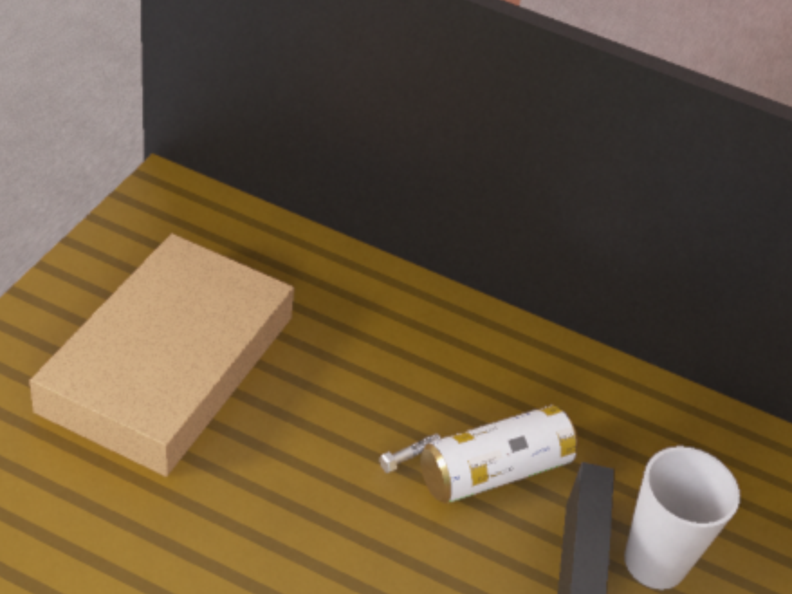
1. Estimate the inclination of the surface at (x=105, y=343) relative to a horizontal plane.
~0°.
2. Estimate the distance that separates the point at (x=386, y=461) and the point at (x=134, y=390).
~225 millimeters.
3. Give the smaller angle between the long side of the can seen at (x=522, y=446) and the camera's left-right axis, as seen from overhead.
~25°.
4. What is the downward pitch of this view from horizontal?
~45°.
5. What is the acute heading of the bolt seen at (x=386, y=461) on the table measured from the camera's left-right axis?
~34°.
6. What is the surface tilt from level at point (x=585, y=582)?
~0°.
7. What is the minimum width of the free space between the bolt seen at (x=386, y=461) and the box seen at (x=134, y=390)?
~150 millimeters.
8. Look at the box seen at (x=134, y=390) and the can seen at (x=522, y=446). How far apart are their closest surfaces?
~184 millimeters.
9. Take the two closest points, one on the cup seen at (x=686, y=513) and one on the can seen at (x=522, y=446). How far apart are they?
~79 millimeters.
